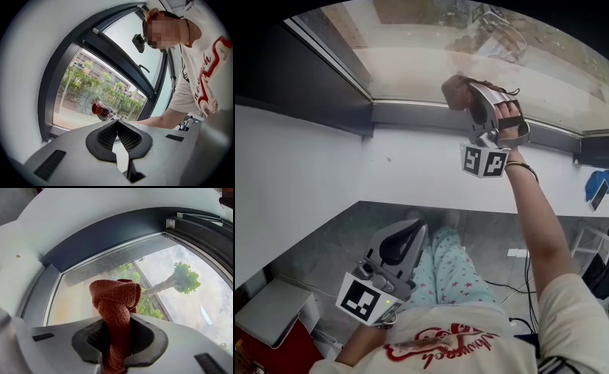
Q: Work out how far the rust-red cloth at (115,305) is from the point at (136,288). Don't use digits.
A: Three centimetres
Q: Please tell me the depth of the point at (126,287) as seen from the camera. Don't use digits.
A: Nine centimetres
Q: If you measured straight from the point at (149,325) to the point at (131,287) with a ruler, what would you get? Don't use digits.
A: Five centimetres
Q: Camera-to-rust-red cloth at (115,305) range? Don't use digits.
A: Eight centimetres
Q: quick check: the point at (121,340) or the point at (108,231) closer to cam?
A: The point at (121,340)
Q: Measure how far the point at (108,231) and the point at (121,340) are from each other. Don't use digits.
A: Thirty-two centimetres
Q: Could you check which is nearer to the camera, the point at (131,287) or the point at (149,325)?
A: The point at (149,325)
